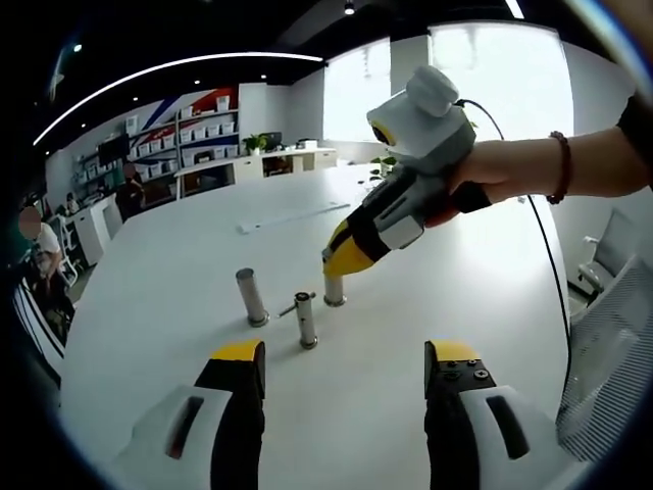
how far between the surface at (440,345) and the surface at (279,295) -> Somewhere around 21.2 cm.
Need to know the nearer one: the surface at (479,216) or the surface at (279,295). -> The surface at (279,295) is in front.
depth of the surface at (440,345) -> The camera is 9.6 cm from the surface at (440,345).
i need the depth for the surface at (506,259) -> The depth is 33.7 cm.
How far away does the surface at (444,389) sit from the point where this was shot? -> 6.4 cm or so.
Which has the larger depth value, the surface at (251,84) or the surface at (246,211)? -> The surface at (251,84) sits farther back.
